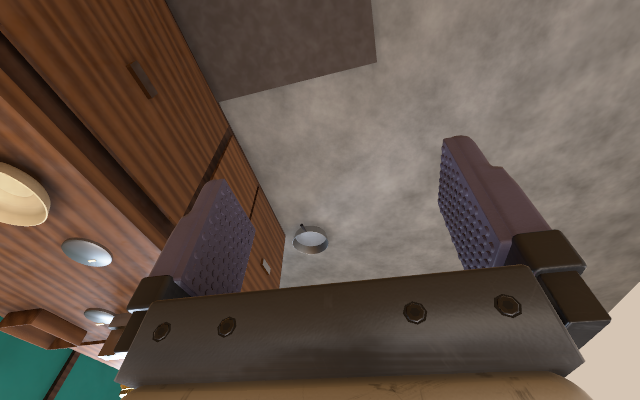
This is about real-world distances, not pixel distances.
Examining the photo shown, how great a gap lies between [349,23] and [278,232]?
123.0 centimetres

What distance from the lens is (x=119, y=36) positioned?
0.79m

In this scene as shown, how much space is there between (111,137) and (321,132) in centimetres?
97.0

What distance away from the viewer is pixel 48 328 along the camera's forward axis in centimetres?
102.1

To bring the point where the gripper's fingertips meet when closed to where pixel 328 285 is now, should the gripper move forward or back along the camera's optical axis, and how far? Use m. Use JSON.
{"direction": "back", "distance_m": 0.064}

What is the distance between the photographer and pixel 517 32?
3.828 feet

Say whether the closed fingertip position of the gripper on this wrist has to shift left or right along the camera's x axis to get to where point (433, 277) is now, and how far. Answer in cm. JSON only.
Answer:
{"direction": "right", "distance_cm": 1.9}

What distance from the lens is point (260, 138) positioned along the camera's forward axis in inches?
59.48

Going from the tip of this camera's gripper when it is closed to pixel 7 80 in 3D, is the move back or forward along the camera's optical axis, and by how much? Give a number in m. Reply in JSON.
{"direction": "forward", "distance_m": 0.366}

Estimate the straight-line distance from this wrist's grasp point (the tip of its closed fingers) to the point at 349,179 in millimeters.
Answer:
1585

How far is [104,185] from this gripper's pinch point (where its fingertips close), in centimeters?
72.6

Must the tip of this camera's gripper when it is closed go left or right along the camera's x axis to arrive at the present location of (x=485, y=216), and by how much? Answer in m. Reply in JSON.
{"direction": "right", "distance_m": 0.041}

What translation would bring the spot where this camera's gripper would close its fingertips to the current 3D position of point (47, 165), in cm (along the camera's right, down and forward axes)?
(-58.0, -6.8, 45.2)

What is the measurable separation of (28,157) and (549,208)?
250.9 cm

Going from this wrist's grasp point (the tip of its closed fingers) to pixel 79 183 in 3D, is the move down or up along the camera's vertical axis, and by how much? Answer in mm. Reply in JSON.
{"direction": "up", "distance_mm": 32}

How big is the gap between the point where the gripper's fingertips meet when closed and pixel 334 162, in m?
1.50

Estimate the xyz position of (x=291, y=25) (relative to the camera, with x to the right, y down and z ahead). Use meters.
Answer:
(-0.117, -0.717, 1.141)

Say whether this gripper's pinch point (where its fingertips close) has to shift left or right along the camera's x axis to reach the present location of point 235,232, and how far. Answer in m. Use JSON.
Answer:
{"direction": "left", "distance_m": 0.046}

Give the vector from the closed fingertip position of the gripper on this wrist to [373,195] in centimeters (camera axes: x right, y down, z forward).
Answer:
(33.8, -2.5, 166.0)

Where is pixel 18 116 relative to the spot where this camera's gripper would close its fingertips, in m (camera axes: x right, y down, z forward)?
(-0.560, -0.149, 0.378)
